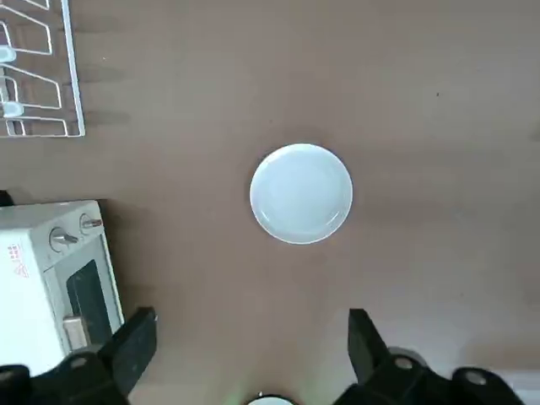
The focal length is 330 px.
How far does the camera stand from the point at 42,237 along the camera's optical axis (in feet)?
1.473

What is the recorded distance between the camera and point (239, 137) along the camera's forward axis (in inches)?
23.06

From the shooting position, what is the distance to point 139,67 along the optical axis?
560 millimetres

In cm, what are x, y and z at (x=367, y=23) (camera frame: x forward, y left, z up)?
(53.4, -15.8, 30.3)

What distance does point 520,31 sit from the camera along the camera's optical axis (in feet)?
1.743

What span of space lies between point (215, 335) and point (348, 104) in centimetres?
53.0

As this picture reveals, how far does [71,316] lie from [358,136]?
0.547 meters

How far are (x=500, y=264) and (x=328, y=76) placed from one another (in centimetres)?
49.0

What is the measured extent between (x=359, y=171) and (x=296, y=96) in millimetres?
174

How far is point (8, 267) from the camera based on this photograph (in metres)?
0.437

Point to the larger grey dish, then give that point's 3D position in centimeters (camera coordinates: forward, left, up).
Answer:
[301, 193], at (60.1, -5.5, 2.5)

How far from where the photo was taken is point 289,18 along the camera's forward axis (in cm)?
53.5

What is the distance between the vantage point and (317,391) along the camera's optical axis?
71.8 centimetres

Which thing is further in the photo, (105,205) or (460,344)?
(460,344)

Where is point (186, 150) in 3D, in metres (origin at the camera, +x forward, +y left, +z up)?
(0.594, 0.153, 0.103)

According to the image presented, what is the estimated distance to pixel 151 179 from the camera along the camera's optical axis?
0.609m

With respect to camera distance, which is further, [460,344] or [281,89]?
[460,344]

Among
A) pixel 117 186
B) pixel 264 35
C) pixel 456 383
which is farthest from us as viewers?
pixel 117 186
